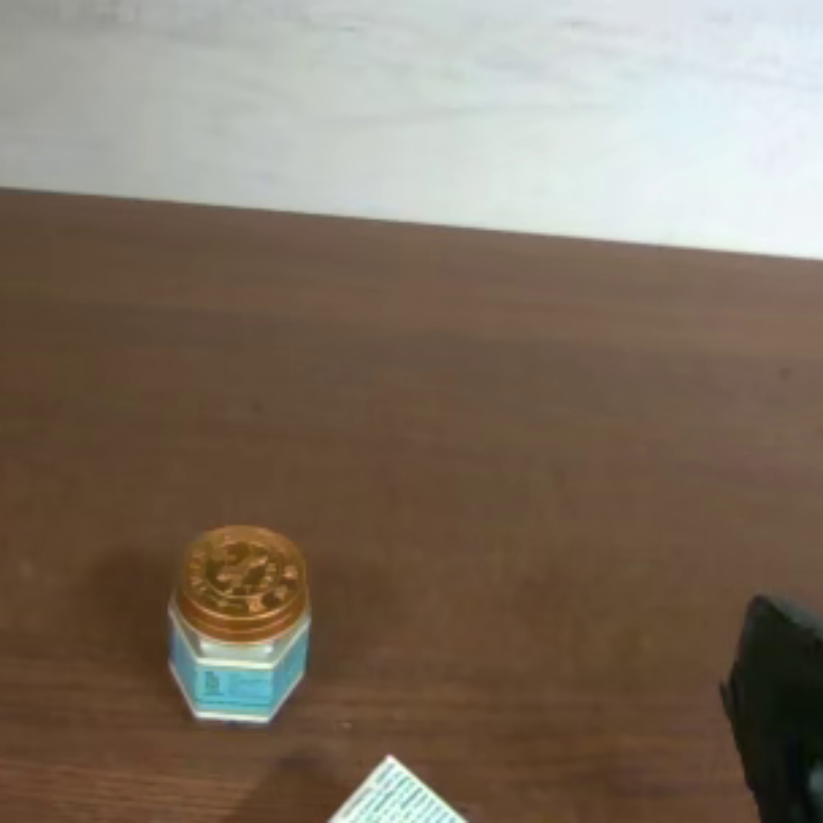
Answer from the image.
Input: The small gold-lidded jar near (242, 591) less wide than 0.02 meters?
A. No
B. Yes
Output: A.
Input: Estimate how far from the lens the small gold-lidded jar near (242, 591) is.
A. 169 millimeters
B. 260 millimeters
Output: B.
